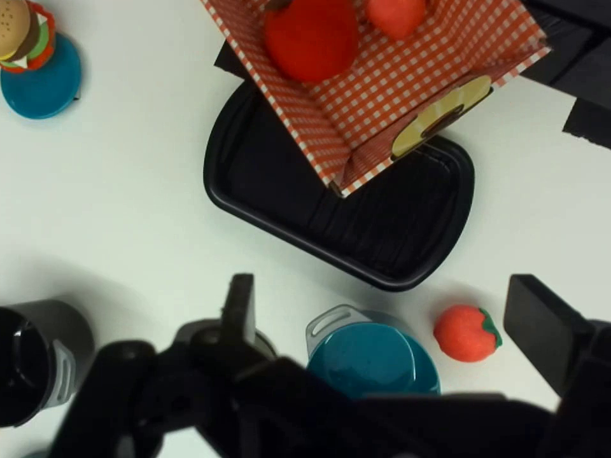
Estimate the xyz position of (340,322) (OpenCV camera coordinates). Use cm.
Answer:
(2.9, 8.0, 39.8)

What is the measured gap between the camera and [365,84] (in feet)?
1.419

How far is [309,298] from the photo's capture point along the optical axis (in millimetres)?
478

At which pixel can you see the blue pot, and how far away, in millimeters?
(365, 357), 408 millimeters

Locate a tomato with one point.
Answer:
(466, 333)

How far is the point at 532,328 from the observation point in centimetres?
14.4

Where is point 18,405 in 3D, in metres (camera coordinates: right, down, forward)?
(-0.291, 0.179, 0.462)

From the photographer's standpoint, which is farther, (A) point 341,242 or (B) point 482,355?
(A) point 341,242

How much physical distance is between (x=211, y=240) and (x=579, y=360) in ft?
1.367

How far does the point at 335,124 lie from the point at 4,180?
37.8cm

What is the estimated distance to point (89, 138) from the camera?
50.0 centimetres

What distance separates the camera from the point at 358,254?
0.470m

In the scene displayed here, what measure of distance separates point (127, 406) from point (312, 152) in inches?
10.68

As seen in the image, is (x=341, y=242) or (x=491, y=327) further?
(x=341, y=242)

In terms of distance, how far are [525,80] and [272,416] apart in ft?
1.493

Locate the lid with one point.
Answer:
[263, 343]

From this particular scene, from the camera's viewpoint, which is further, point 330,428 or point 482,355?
point 482,355

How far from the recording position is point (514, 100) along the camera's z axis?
44.9cm

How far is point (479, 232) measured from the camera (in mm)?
457

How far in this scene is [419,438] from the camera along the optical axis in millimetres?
79
